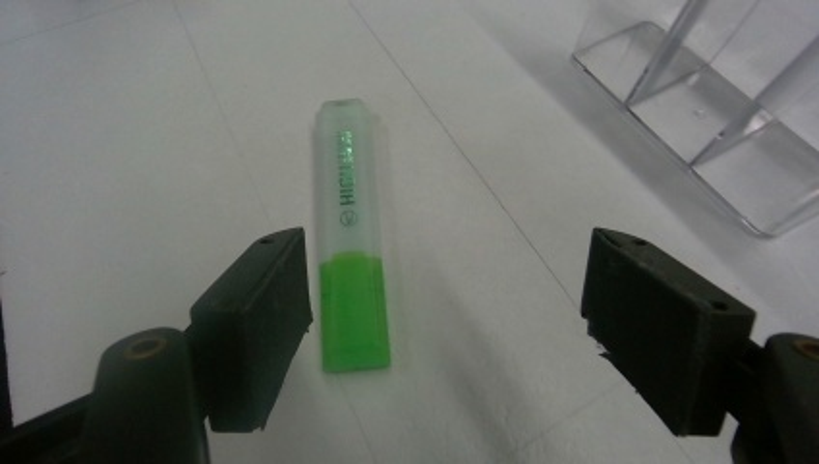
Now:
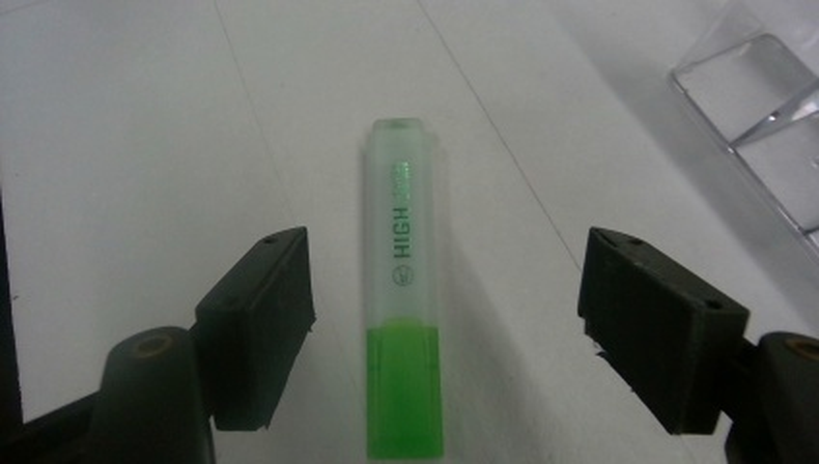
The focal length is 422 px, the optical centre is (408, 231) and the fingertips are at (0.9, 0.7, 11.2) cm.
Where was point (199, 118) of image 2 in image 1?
[172, 117]
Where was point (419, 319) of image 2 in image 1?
[363, 251]
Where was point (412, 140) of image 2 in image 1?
[354, 114]
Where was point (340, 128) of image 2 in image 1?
[295, 115]
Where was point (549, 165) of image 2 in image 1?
[475, 131]
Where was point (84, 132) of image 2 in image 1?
[69, 135]
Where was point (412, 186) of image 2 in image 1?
[355, 150]
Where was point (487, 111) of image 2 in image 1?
[420, 93]
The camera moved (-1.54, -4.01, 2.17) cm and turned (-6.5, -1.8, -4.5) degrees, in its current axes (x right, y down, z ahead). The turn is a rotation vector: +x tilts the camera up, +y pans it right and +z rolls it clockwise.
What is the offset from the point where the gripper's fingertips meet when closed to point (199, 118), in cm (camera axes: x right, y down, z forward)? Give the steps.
In image 1: (172, 117)
Lens distortion: small
Corrected for the turn = (172, 117) rotated by (6.5, 1.8, 4.5) degrees = (192, 48)
Shift in y = 48 - 118 = -70 px
Pixels from centre = 48 - 231 = -183 px
Depth = (focal length · move down - pixels from centre · move ahead) / shift = (422 · (-4.01) - (-183) · 2.17) / (-70) = (-1692.22 - (-397.11)) / (-70) = -1295.11 / (-70) = 18.5 cm
Right of the camera = (x - centre x) · depth / focal length = (199 - 408) · 18.5 / 422 = -9.2 cm
Down from the camera = (y - centre y) · depth / focal length = (118 - 231) · 18.5 / 422 = -5.0 cm
From the fingertips = (right, down, depth) - fingertips = (-9.2, -5.0, 18.5) - (0.9, 0.7, 11.2) = (-10.1, -5.7, 7.3) cm
Would the fingertips close on that exact spot? no
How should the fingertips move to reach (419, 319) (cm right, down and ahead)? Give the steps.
In image 1: (363, 251)
Lens distortion: small
Corrected for the turn = (363, 251) rotated by (6.5, 1.8, 4.5) degrees = (377, 200)
Shift in y = 200 - 319 = -119 px
Pixels from centre = 200 - 231 = -31 px
Depth = (focal length · move down - pixels from centre · move ahead) / shift = (422 · (-4.01) - (-31) · 2.17) / (-119) = (-1692.22 - (-67.27)) / (-119) = -1624.95 / (-119) = 13.7 cm
Right of the camera = (x - centre x) · depth / focal length = (419 - 408) · 13.7 / 422 = 0.4 cm
Down from the camera = (y - centre y) · depth / focal length = (319 - 231) · 13.7 / 422 = 2.9 cm
From the fingertips = (right, down, depth) - fingertips = (0.4, 2.9, 13.7) - (0.9, 0.7, 11.2) = (-0.5, 2.2, 2.5) cm
Would the fingertips close on that exact spot? no
